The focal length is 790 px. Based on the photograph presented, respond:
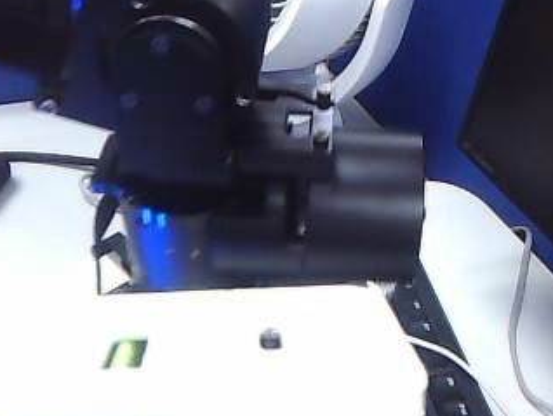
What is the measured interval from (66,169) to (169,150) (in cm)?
51.5

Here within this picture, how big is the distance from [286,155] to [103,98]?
63 millimetres

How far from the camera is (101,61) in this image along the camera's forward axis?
0.243 m

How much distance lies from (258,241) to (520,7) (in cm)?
25.9

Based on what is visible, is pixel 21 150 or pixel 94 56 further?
pixel 21 150

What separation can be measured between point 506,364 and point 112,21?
43.7 cm

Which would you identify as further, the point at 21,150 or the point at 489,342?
the point at 21,150

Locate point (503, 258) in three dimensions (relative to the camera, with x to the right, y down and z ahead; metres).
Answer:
(0.191, 0.042, 0.660)

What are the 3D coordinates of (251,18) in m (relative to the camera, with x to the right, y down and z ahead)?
(-0.008, -0.060, 0.249)

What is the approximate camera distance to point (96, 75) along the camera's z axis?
0.807 feet

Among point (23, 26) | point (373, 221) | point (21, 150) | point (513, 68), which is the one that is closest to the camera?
point (23, 26)

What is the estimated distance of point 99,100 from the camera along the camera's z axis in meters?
0.252

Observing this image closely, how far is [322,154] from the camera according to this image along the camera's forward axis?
270mm

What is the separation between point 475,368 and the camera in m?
0.569

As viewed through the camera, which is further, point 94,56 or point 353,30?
point 353,30

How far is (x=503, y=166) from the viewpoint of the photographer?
50.0cm

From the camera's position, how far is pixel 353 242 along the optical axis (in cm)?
27.7

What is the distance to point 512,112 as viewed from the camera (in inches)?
18.91

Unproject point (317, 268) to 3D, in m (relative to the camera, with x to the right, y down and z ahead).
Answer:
(0.015, 0.022, 0.284)

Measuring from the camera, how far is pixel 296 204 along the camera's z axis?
278 mm

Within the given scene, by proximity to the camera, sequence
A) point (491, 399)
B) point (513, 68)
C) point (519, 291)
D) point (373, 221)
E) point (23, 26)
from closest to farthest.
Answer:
point (23, 26), point (373, 221), point (513, 68), point (491, 399), point (519, 291)

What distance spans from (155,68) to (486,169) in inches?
13.02

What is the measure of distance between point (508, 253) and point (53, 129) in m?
0.449
